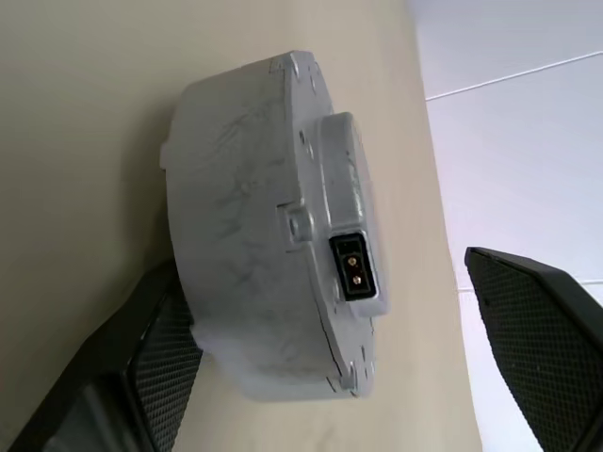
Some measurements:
Is the lid at (x=332, y=212) in excess of 110 millimetres from the lens?
No.
Report the depth value at the surface at (x=210, y=250).
72 millimetres.
Given 200 millimetres, is the surface at (x=232, y=88) nearer the camera than that?
Yes.
